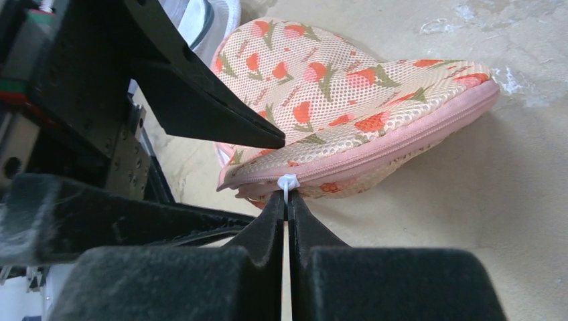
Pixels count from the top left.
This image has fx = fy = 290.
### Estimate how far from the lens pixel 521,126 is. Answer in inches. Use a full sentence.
The camera is separated from pixel 521,126 by 7.7 inches.

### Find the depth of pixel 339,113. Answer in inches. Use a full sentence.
Pixel 339,113 is at a depth of 8.9 inches.

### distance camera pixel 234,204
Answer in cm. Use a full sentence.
The camera is separated from pixel 234,204 by 36.5 centimeters.

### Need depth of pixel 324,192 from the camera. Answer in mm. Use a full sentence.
In this image, the depth of pixel 324,192 is roughly 142 millimeters.

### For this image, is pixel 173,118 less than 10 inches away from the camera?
Yes.

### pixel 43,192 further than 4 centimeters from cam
Yes.

